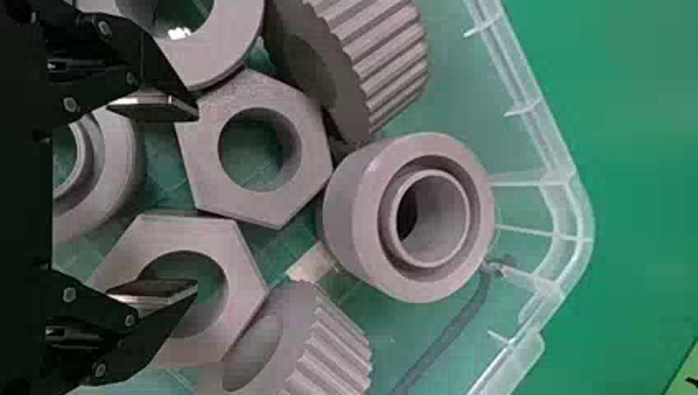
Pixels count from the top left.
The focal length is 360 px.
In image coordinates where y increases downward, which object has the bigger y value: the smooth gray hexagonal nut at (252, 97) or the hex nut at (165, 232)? the hex nut
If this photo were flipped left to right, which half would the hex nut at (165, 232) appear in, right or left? right
